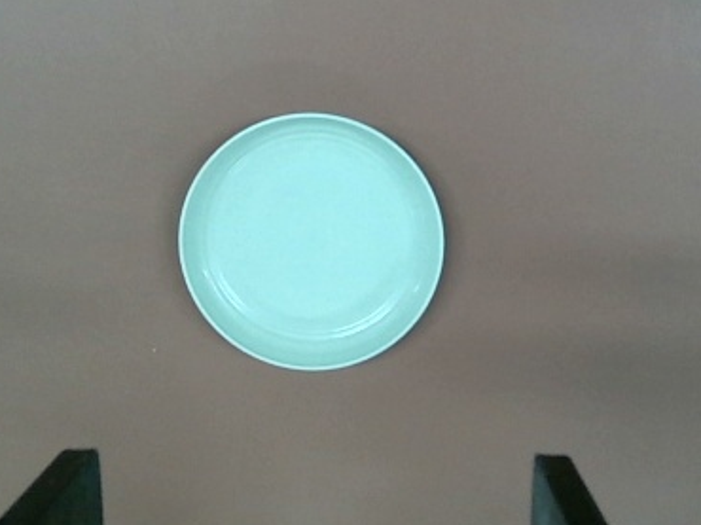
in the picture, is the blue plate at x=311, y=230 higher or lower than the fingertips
Higher
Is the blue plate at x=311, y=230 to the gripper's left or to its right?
left
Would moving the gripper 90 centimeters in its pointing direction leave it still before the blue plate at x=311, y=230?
No
